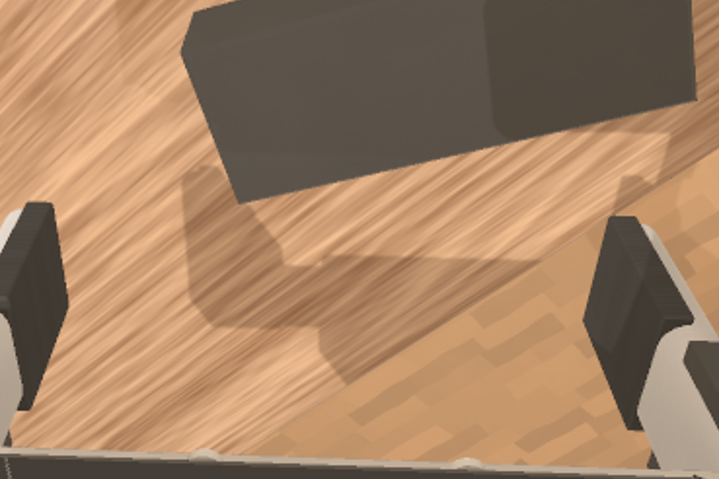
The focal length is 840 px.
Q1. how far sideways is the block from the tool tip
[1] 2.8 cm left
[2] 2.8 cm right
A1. [2] 2.8 cm right

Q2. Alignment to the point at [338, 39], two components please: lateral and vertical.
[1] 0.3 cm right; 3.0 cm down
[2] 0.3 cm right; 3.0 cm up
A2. [2] 0.3 cm right; 3.0 cm up

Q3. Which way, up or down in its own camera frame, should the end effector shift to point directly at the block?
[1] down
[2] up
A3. [2] up

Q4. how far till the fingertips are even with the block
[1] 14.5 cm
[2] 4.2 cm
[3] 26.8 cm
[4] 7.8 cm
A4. [2] 4.2 cm

